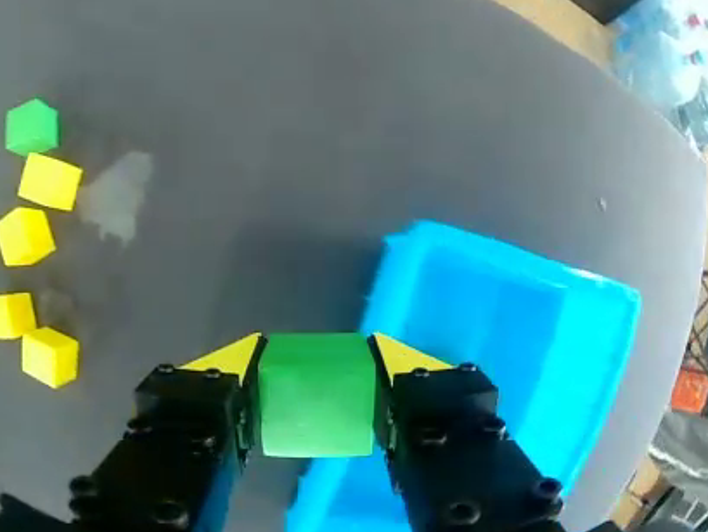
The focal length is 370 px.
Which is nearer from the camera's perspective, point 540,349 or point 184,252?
point 184,252

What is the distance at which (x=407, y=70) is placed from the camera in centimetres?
21.7

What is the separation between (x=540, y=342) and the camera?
24.1cm

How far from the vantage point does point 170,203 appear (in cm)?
20.3

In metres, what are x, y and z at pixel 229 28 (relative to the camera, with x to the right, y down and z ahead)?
(-0.084, -0.159, 0.199)

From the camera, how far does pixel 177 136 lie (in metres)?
0.20

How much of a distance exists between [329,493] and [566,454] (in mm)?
159

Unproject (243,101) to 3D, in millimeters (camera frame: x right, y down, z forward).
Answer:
(-69, -102, 205)

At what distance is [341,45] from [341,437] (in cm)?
22.4

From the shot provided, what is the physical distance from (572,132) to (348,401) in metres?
0.26

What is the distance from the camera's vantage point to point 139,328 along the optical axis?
20.4cm

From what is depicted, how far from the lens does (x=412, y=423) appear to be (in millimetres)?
77

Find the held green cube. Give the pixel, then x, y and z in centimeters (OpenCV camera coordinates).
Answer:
(315, 401), at (-1.0, 3.8, 9.8)

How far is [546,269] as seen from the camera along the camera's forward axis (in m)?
0.16

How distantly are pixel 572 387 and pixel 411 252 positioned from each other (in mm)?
173

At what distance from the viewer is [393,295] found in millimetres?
158

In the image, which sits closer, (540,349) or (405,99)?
(405,99)
